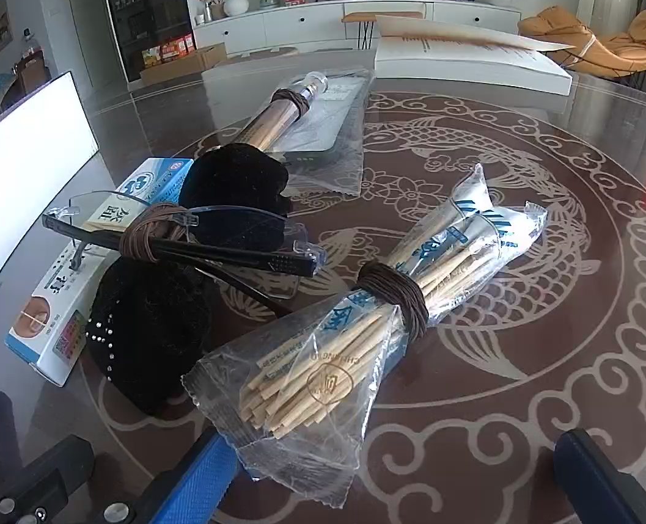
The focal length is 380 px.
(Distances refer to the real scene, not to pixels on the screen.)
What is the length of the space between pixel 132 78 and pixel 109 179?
348.4 cm

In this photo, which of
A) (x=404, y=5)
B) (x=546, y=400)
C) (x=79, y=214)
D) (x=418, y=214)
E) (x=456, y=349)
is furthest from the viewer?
(x=404, y=5)

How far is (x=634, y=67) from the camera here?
128.3 centimetres

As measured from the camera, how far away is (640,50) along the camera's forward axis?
4.014ft

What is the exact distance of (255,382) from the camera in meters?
0.106

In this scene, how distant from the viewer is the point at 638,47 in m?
1.234

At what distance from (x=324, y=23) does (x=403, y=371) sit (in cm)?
290.5

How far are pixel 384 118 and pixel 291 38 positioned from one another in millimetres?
2783

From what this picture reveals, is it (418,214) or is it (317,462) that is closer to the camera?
(317,462)

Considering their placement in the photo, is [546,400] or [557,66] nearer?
[546,400]

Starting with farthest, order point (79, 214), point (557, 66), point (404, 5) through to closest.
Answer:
1. point (404, 5)
2. point (557, 66)
3. point (79, 214)

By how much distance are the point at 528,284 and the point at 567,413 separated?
0.198 ft

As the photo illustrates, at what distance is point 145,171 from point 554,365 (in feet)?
0.785

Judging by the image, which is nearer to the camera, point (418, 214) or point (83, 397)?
point (83, 397)

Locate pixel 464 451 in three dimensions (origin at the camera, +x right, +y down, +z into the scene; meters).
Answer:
(0.043, 0.059, 0.101)

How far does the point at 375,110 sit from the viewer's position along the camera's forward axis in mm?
289

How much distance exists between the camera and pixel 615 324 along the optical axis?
0.122m

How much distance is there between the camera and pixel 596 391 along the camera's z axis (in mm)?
104

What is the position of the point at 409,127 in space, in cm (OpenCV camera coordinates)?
(5.9, -10.0, 26.0)

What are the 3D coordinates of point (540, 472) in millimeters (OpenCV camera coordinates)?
(67, 65, 90)

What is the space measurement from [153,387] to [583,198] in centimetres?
23.9

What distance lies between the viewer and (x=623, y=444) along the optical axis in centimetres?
8.7

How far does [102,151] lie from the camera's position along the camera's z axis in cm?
35.1
